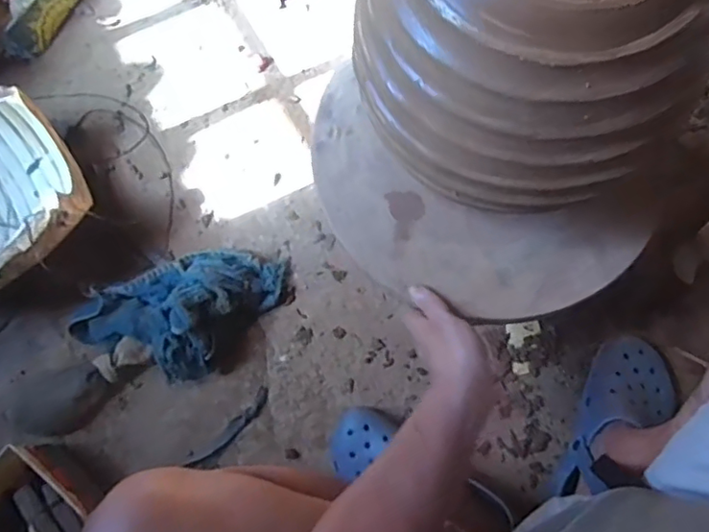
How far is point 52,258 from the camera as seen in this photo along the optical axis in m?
0.850

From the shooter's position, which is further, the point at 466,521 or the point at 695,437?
the point at 466,521

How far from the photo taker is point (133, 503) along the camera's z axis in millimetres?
427

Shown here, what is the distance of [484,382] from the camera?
20.43 inches

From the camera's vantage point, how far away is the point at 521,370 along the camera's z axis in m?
0.817

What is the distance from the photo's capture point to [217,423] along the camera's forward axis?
33.87 inches

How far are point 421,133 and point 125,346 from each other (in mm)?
609

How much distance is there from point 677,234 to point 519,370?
32.2cm

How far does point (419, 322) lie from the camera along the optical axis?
22.70 inches

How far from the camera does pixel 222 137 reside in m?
0.965

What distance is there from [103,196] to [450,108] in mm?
731

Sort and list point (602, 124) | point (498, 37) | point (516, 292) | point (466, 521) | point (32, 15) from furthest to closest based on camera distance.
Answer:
point (32, 15) → point (466, 521) → point (516, 292) → point (602, 124) → point (498, 37)

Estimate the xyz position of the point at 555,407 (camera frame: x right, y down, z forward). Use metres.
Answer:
(0.286, 0.198, 0.805)

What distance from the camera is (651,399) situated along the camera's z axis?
29.19 inches

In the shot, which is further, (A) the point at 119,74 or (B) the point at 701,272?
(A) the point at 119,74

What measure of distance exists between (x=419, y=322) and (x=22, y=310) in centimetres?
65.8

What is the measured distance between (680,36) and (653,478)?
387 mm

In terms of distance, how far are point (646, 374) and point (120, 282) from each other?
764mm

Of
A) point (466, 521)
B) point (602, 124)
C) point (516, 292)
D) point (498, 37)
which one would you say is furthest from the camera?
point (466, 521)

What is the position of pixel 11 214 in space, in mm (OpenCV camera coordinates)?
(-558, -86, 939)

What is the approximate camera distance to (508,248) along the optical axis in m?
0.596

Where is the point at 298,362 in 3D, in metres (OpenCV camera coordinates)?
(-0.081, 0.141, 0.858)

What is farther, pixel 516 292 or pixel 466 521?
pixel 466 521
